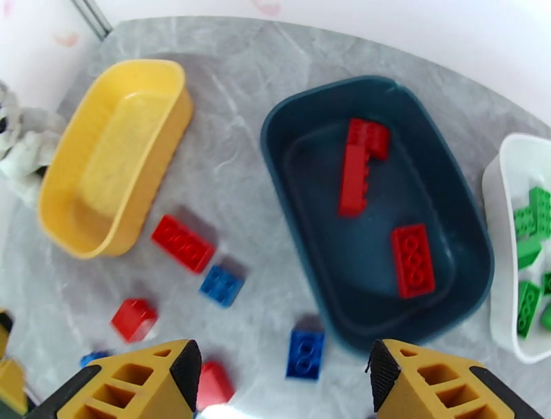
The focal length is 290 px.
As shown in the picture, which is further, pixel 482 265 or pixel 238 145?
pixel 238 145

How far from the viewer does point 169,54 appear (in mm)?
381

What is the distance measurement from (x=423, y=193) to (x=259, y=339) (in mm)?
225

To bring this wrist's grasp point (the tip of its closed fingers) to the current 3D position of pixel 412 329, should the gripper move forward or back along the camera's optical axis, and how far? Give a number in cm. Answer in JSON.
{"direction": "forward", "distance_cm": 13.6}

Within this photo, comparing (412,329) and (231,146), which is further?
(231,146)

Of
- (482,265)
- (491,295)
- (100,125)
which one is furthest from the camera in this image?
(100,125)

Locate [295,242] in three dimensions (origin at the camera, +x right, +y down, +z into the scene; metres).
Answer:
(0.010, 0.023, 0.223)

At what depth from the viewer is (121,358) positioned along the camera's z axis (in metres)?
0.07

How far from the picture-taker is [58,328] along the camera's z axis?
286 millimetres

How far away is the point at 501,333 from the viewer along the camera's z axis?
208 mm

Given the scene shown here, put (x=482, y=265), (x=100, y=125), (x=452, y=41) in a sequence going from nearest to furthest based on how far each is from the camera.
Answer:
(x=482, y=265)
(x=452, y=41)
(x=100, y=125)

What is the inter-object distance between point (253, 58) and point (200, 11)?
6.76 inches

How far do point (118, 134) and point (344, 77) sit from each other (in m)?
0.31

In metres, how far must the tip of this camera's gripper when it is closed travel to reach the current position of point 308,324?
0.19

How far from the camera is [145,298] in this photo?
288mm

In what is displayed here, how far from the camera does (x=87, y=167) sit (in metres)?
0.34

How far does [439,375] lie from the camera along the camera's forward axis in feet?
0.22

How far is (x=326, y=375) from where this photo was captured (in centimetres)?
25.2

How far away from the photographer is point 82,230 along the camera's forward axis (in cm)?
31.4

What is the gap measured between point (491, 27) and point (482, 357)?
1.297ft

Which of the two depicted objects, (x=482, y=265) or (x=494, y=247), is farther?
(x=494, y=247)

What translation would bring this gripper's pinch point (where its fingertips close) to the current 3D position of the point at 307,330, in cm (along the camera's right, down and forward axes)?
(2.2, 6.6, 17.6)

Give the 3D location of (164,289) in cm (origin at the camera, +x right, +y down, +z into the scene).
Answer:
(-12.8, 8.4, 28.9)

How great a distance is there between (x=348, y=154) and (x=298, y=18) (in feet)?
0.83

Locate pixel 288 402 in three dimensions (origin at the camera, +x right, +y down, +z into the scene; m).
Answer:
(0.005, 0.193, 0.247)

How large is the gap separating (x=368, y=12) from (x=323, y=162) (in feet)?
0.74

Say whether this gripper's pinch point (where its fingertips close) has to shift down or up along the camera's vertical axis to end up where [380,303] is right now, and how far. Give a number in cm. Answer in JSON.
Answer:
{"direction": "down", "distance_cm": 4.0}
